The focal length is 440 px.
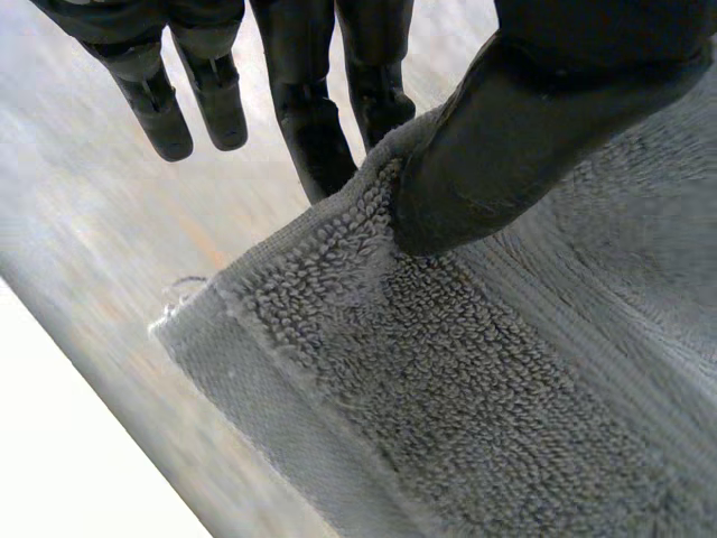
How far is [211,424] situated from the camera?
21.46 inches

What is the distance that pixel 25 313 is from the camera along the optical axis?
0.55 m

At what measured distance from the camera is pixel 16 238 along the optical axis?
58.4cm

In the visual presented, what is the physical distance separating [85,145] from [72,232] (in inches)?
4.79

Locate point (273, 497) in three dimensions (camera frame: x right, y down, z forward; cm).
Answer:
(-10.3, 27.1, 52.8)

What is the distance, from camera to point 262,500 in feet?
1.73

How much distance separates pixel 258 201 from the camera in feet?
1.91

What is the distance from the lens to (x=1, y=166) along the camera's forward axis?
1.954ft

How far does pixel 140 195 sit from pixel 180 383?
256 mm

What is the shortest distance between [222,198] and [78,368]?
282 millimetres

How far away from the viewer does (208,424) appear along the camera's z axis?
0.55m

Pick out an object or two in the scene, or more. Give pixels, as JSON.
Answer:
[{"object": "towel", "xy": [471, 380]}]

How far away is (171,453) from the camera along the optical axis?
54.1 cm

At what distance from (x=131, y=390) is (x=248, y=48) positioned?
48.3 centimetres

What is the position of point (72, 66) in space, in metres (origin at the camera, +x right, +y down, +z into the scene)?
(-0.401, -0.288, 0.608)
